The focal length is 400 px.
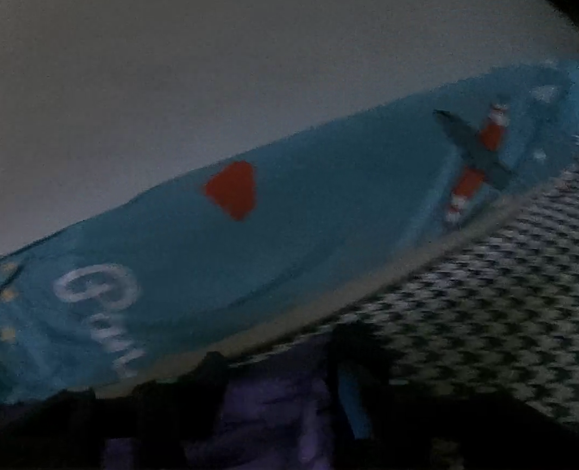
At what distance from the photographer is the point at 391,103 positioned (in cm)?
43.3

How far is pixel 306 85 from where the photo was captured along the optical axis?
1.557ft

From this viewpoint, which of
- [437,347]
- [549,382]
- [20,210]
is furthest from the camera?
[20,210]

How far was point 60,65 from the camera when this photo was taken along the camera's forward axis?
0.383m

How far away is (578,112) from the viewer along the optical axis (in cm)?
47.0

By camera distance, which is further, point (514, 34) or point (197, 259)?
point (514, 34)

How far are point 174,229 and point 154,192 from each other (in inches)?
1.77

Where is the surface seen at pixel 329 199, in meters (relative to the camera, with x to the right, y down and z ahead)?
(0.041, -0.036, 0.415)

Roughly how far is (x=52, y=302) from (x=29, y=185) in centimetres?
15.1

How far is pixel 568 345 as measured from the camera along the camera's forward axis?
0.245 meters

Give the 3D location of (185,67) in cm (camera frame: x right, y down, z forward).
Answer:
(-11.8, -19.4, 43.0)

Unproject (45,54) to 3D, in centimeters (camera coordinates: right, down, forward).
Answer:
(-27.6, -21.5, 37.3)

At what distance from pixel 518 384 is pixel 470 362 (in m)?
0.044

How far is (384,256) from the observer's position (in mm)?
422

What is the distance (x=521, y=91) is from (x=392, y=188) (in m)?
0.252

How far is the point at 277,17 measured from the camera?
0.442m

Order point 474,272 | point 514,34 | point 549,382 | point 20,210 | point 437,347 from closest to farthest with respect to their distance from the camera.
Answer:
1. point 549,382
2. point 437,347
3. point 474,272
4. point 20,210
5. point 514,34

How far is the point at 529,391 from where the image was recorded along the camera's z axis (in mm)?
230

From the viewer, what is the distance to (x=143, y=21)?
0.399 meters

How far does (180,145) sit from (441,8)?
1.367 feet

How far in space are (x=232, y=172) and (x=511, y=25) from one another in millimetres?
537

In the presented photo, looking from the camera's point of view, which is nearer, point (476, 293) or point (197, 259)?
point (476, 293)

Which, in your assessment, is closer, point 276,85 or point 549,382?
point 549,382
